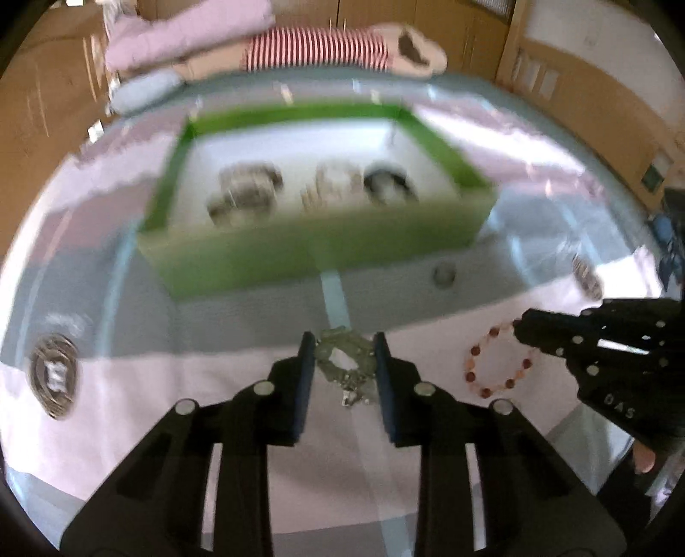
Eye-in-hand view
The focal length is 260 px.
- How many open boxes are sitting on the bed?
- There is one open box on the bed.
- What is the depth value of pixel <407, 248>? I need it in centimetres.
- 21.3 cm
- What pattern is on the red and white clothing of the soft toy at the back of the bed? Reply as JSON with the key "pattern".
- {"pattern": "stripes"}
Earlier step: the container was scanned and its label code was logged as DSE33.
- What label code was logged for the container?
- The code was DSE33.
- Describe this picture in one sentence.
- Black robot grippers are over a bed with a striped cover, where an open box and some bracelets and other small items are lying.
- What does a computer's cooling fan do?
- It moves air through the computer to carry heat away from its parts.
- distance from the striped plush toy at <317, 47> to the green box at <317, 253>? I need it in centimetres.
- 91.2 cm
